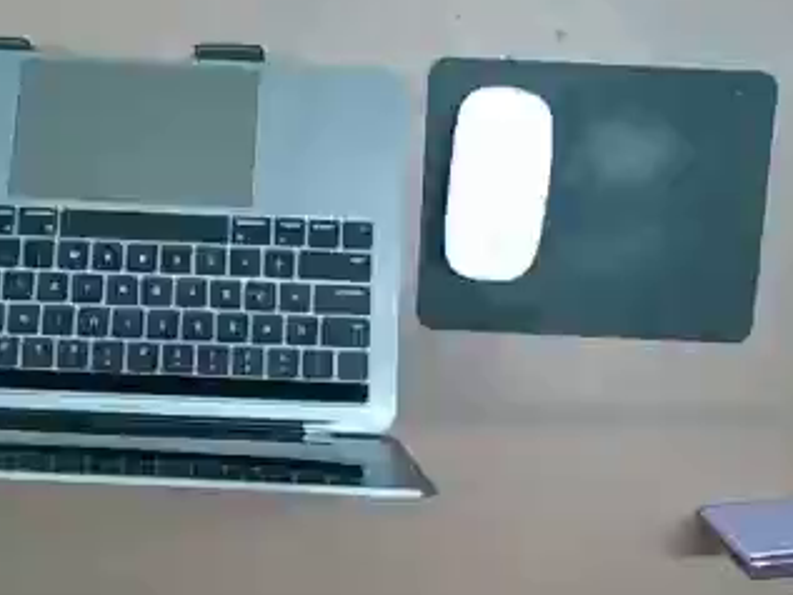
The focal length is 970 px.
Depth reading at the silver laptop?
Somewhere near 53 centimetres.
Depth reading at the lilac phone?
Somewhere near 55 centimetres.
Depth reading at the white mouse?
Somewhere near 56 centimetres.
